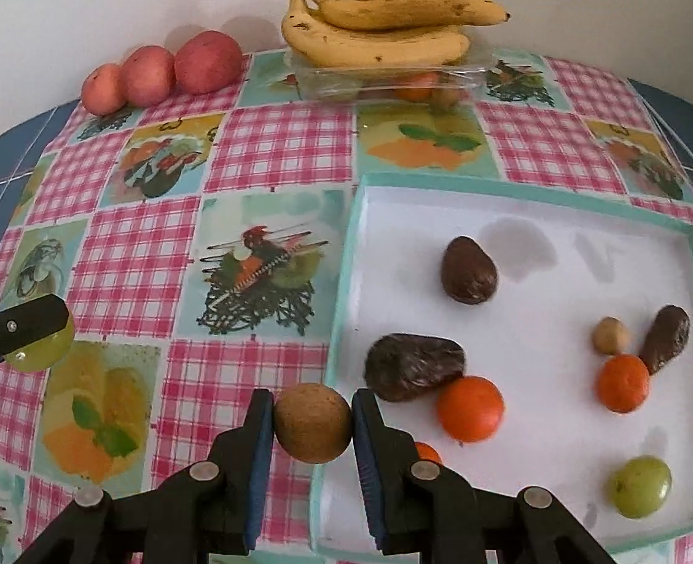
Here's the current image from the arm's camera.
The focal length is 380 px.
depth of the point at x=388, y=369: 7.3in
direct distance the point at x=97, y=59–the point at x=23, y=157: 7.3in
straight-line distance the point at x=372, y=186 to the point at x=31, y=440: 13.1in
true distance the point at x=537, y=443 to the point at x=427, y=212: 6.7in
